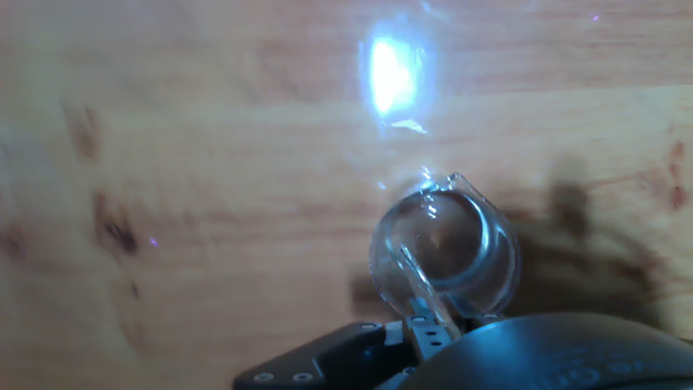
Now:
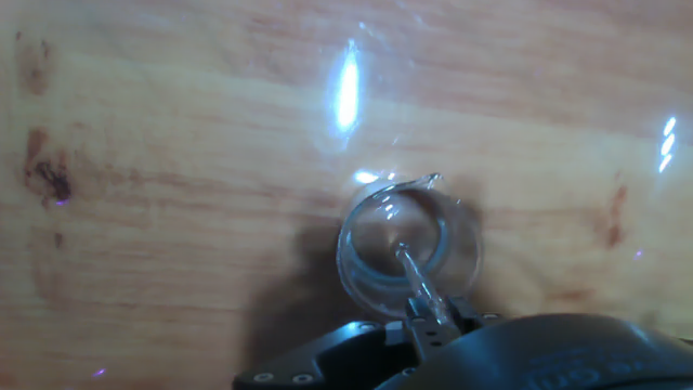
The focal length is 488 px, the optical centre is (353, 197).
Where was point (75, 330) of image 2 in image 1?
[162, 369]
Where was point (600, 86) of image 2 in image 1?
[636, 37]
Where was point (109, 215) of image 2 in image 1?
[173, 258]
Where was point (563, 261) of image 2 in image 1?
[629, 230]
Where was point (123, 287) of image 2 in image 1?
[197, 323]
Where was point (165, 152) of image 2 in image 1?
[210, 191]
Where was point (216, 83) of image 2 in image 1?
[244, 118]
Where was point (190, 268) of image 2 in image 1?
[252, 296]
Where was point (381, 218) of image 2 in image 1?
[426, 218]
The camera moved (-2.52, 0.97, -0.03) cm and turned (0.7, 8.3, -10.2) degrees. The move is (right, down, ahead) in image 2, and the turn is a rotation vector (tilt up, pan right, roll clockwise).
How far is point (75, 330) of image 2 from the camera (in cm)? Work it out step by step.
Match in image 1: (162, 369)
Lens distortion: small
Without the rotation = (162, 369) rotated by (-0.7, -8.3, 10.2) degrees = (43, 343)
Shift in x = 43 - 75 = -32 px
Pixels from centre = 43 - 353 = -310 px
Depth = (focal length * move right - pixels from centre * move ahead) / shift = (488 * (-2.52) - (-310) * (-0.03)) / (-32) = (-1229.76 - 9.3) / (-32) = -1239.06 / (-32) = 38.7 cm
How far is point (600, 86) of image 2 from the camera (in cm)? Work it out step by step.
Match in image 1: (636, 37)
Lens distortion: small
Without the rotation = (636, 37) rotated by (-0.7, -8.3, 10.2) degrees = (569, 97)
Shift in x = 569 - 600 = -31 px
Pixels from centre = 569 - 353 = 216 px
Depth = (focal length * move right - pixels from centre * move ahead) / shift = (488 * (-2.52) - 216 * (-0.03)) / (-31) = (-1229.76 - (-6.48)) / (-31) = -1223.28 / (-31) = 39.5 cm
